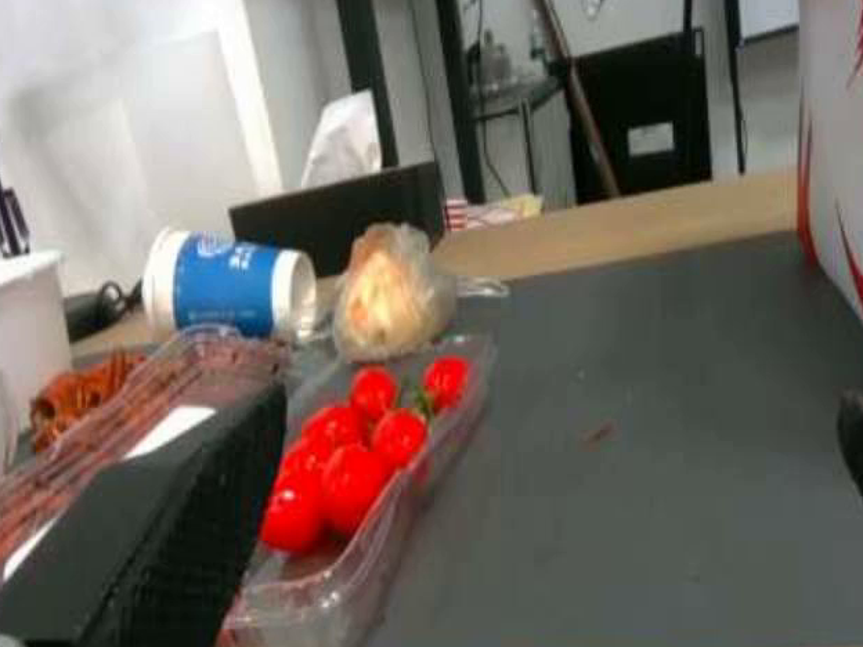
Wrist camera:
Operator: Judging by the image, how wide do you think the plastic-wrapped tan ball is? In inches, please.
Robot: approximately 3.5 in
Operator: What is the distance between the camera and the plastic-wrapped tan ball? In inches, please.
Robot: approximately 19.0 in
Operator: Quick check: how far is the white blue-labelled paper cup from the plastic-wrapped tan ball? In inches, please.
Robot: approximately 6.1 in
